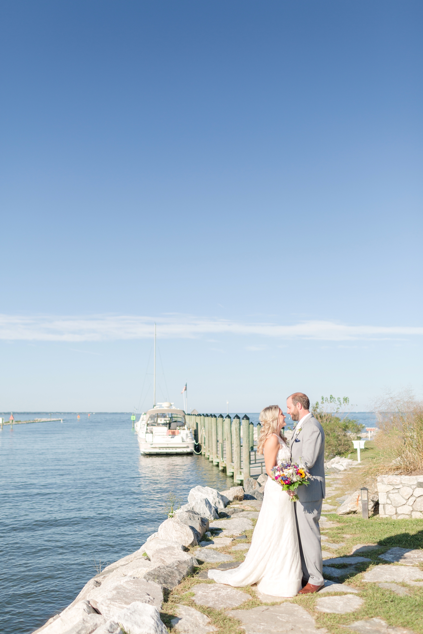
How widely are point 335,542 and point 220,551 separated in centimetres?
172

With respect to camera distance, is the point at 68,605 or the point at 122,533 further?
the point at 122,533

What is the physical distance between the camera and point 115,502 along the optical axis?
1727 centimetres

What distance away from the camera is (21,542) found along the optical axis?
1277cm

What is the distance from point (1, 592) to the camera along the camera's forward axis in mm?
9398

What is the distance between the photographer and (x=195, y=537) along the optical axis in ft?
23.2

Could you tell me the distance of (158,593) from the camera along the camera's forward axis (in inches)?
190

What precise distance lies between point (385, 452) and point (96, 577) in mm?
6225

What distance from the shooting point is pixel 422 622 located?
4133 millimetres

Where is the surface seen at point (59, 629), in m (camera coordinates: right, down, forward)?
(-1.50, 3.09, 4.73)

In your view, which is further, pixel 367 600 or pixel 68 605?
pixel 68 605

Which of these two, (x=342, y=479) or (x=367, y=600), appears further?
(x=342, y=479)

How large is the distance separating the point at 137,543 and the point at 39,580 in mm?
2590

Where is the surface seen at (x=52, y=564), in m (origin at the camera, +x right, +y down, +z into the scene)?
(-3.62, 5.64, 10.87)

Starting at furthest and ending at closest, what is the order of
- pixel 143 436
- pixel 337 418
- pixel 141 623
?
1. pixel 143 436
2. pixel 337 418
3. pixel 141 623

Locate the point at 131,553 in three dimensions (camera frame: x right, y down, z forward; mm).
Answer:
(-1856, 5490, 11102)

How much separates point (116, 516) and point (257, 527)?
11226 millimetres

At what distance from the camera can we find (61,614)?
505cm

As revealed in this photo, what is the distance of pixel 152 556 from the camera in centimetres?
629

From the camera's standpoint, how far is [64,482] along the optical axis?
22.6 meters

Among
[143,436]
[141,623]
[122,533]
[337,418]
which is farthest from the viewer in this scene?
[143,436]

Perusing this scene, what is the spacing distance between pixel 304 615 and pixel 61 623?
7.90 ft

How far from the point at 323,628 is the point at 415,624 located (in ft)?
2.62
